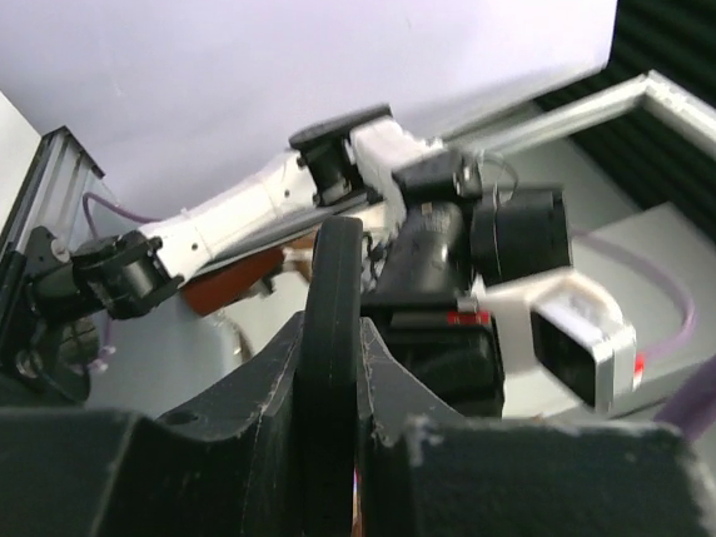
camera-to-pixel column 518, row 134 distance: 851 mm
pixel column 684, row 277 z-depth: 2621 mm
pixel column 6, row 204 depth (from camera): 531 mm
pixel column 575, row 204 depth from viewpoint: 3067 mm
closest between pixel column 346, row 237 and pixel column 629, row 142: Pixel column 346, row 237
